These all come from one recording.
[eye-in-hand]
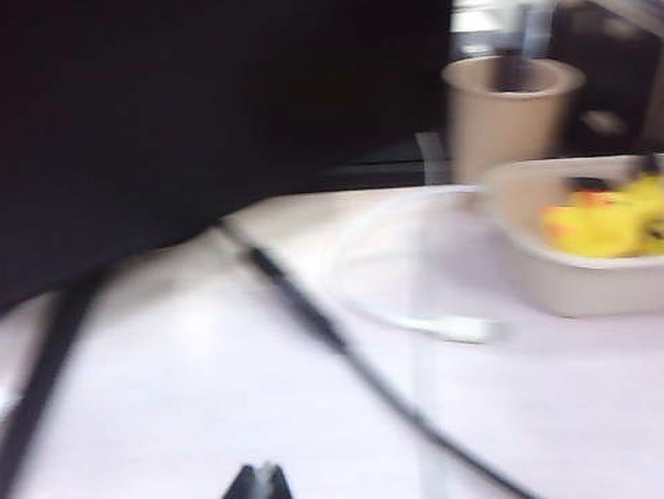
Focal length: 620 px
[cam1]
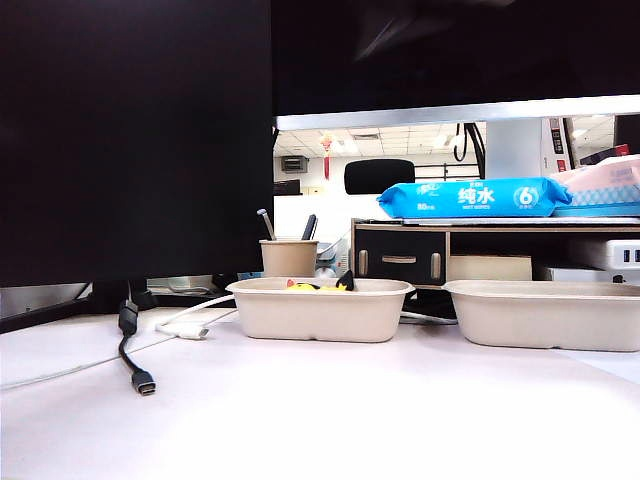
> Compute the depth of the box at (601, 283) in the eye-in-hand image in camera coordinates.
307 mm.
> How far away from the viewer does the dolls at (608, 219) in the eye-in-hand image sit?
344 mm.
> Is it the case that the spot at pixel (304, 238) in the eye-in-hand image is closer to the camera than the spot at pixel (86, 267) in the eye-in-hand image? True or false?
False.
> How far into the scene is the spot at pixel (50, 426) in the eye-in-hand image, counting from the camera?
285 mm.
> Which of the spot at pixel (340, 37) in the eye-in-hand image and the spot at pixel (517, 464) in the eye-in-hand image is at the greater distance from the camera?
The spot at pixel (340, 37) in the eye-in-hand image.
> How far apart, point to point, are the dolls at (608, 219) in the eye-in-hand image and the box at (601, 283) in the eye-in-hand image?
53 mm.
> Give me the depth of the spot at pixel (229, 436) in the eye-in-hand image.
277 mm.
